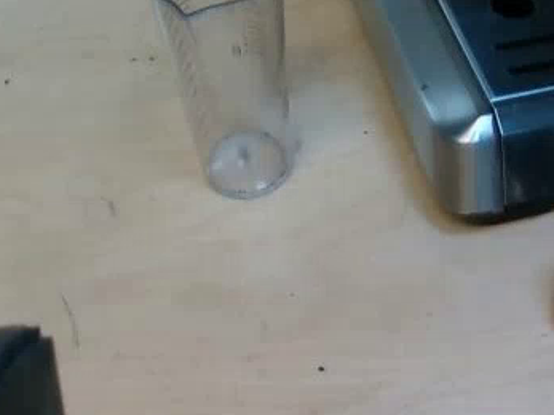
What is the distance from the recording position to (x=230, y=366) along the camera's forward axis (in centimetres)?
37.7

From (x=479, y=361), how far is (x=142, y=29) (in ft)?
0.830

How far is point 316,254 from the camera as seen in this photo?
406 mm

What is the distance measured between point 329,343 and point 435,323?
0.042m

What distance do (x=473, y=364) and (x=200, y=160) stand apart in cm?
15.1

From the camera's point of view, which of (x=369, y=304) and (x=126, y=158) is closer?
(x=369, y=304)

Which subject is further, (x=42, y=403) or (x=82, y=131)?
(x=82, y=131)

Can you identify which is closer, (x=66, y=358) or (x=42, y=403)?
(x=42, y=403)

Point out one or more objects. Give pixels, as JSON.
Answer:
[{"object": "clear plastic measuring glass", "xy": [219, 66]}]

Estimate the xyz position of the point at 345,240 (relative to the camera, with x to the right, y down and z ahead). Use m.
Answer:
(0.029, 0.014, 0.409)

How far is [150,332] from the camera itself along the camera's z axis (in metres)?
0.389

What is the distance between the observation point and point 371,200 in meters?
0.421

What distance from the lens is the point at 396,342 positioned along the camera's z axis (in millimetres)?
376

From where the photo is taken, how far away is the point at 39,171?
449 millimetres

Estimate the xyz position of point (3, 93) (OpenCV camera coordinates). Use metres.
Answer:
(-0.135, -0.057, 0.484)

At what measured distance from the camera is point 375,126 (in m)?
0.448

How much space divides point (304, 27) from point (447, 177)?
14.7cm

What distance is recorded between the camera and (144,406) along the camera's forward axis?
0.369 m
